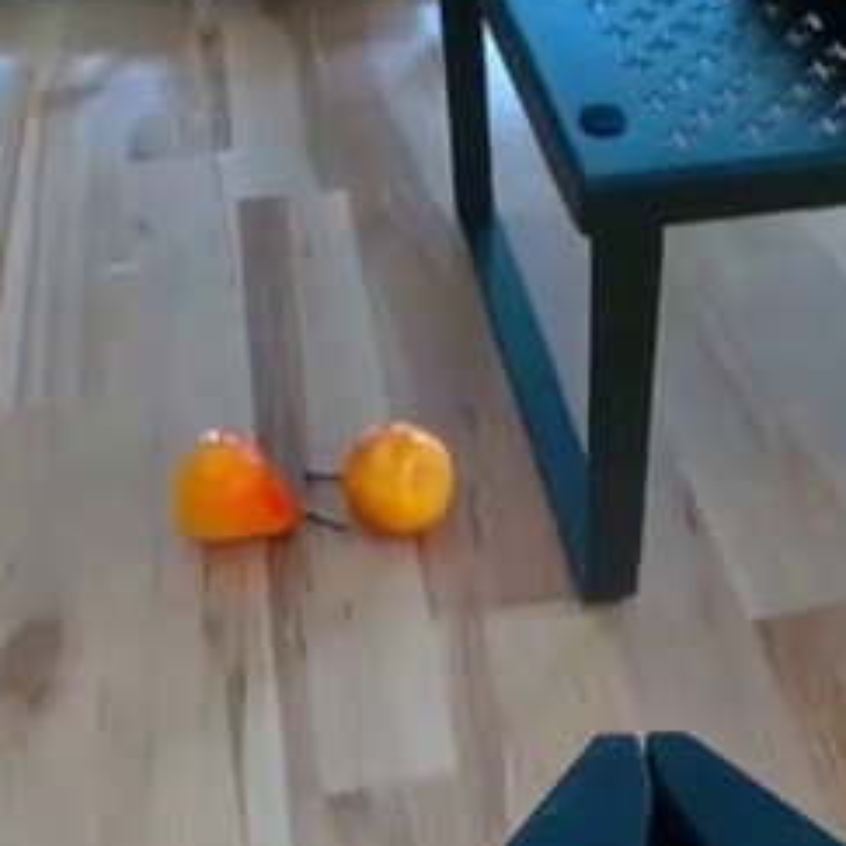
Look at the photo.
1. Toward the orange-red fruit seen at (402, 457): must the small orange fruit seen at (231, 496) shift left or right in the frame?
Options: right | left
right
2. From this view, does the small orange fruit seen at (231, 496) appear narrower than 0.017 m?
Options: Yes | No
No
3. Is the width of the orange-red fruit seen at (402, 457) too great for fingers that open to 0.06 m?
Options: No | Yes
No
